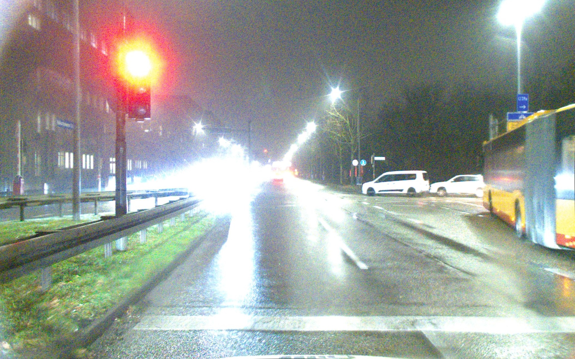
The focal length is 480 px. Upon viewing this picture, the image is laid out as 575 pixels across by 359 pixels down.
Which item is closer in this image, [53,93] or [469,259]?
[469,259]

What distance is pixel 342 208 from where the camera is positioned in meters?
21.9

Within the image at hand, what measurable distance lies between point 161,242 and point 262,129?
108 ft

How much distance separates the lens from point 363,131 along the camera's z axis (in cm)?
5616

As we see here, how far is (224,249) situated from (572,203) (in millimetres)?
6811

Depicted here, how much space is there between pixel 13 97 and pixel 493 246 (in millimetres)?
44962

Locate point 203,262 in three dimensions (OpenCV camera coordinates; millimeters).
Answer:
(-1605, 1484, 8787)

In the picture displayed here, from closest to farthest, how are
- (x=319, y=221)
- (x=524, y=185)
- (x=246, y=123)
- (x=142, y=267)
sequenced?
1. (x=142, y=267)
2. (x=524, y=185)
3. (x=319, y=221)
4. (x=246, y=123)

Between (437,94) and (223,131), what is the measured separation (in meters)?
36.4

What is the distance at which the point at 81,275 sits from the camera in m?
6.30

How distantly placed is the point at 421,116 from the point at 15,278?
6916cm

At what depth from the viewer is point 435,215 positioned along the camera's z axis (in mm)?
18479

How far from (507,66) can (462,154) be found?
1241 inches

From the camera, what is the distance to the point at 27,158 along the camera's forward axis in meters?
38.3

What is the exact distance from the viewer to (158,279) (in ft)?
21.9

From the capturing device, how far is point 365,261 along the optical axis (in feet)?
28.8

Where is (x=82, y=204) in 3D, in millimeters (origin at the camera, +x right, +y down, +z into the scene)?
(-5673, 714, 13097)

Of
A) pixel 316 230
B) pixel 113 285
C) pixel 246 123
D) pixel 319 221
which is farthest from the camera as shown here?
pixel 246 123

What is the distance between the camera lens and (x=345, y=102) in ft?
184

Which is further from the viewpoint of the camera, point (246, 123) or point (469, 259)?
point (246, 123)

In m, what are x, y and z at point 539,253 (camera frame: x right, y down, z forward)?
(5.04, 1.49, 9.85)

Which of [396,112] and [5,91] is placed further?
[396,112]

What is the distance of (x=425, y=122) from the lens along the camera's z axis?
221ft
